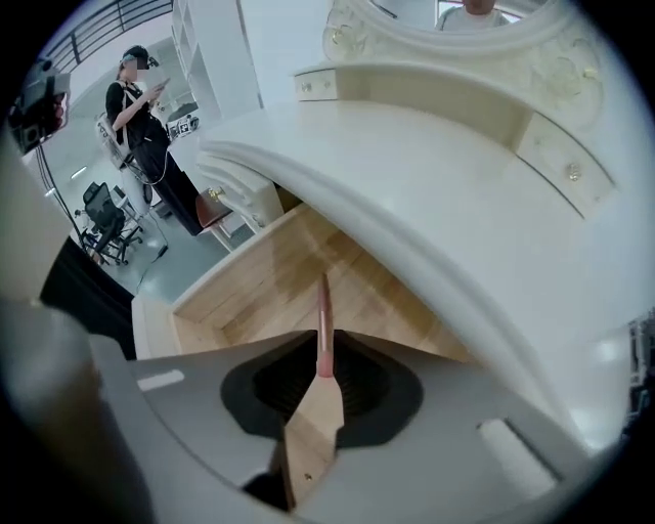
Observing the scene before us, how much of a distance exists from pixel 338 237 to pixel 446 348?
21.0 centimetres

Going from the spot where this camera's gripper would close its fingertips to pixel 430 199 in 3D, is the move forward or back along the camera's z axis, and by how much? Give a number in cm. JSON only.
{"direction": "back", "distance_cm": 2.1}

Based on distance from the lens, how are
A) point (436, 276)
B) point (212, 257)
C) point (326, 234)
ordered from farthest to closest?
point (212, 257) → point (326, 234) → point (436, 276)

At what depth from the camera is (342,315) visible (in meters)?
0.185

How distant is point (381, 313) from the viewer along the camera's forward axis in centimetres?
18.1

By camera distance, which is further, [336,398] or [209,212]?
[209,212]

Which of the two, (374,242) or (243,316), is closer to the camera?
(374,242)

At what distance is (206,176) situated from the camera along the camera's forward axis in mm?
283

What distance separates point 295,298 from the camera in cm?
20.0

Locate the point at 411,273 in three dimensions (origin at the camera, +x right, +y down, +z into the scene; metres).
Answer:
(0.052, 0.008, 0.085)

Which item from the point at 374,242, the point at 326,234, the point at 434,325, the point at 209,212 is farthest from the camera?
the point at 209,212

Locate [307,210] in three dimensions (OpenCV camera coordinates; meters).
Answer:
(-0.019, -0.055, 0.166)

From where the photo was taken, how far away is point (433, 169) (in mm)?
100

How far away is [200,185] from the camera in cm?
79.8

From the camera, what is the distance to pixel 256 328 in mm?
181

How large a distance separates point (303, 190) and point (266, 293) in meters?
0.140

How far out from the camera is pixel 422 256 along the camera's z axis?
0.263 feet

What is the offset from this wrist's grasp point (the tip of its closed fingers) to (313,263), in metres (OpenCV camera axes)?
(-0.009, -0.048, 0.114)

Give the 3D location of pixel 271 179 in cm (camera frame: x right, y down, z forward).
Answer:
(-5.7, -8.6, 15.0)

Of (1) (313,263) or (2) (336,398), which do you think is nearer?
(2) (336,398)

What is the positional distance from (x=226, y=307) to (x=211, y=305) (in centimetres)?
2.1

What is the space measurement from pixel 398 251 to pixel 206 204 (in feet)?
3.376

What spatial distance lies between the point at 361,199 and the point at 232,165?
0.217 metres

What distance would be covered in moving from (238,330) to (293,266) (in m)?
0.113

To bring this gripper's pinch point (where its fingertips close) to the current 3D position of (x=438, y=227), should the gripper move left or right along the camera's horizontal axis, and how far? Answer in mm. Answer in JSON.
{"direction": "right", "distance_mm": 72}

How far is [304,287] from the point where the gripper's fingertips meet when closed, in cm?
10.3

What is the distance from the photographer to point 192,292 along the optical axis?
119mm
